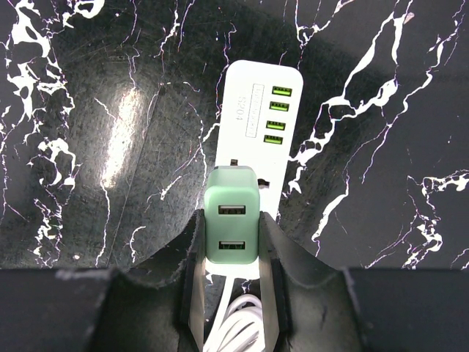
* **deeper object, the white power strip at pixel (254, 84) vs the teal charger:** The white power strip
* **required jaw opening for the teal charger:** 1 in
* **the teal charger end-to-end length:** 2 in
